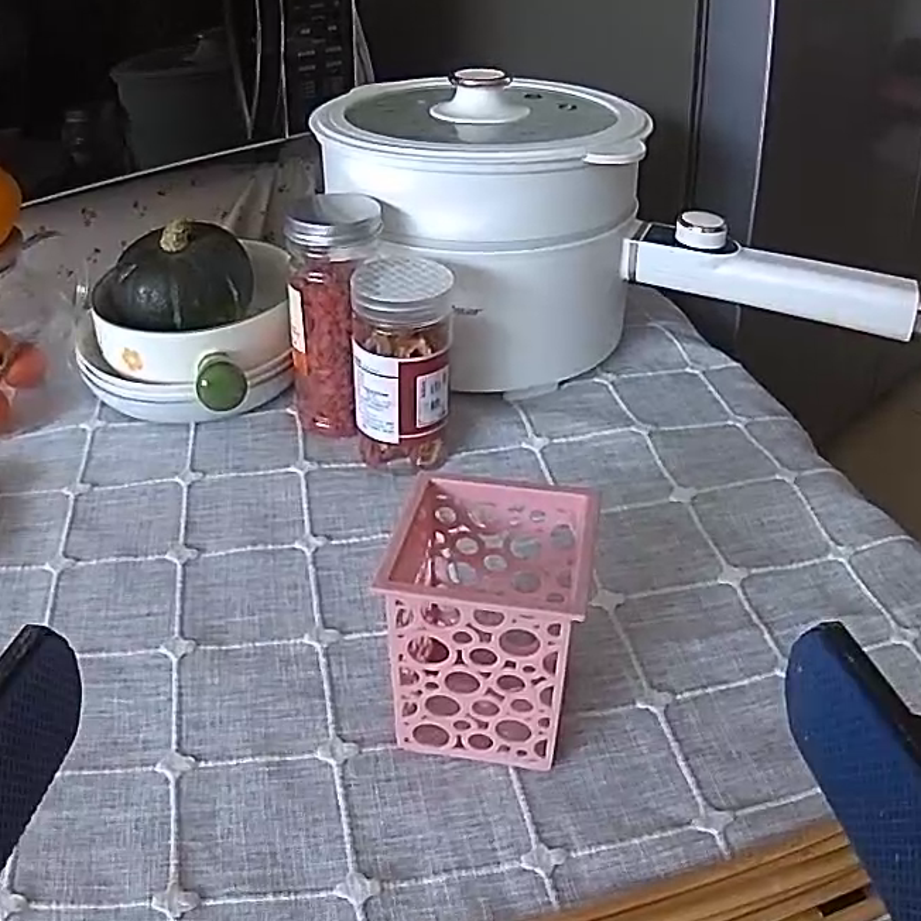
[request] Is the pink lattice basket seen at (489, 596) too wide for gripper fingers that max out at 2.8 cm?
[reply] yes
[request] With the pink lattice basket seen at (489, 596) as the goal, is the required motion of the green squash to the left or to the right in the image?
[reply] right
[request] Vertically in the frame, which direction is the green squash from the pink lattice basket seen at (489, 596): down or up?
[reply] up
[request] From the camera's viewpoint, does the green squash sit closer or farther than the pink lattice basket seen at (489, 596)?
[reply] farther
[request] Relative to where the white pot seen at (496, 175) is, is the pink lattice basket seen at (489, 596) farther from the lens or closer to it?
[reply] closer
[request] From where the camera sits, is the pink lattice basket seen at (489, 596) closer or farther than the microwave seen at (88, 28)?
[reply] closer
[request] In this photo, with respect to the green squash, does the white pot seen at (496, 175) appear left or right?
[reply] right
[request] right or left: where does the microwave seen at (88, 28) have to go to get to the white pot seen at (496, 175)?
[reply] right
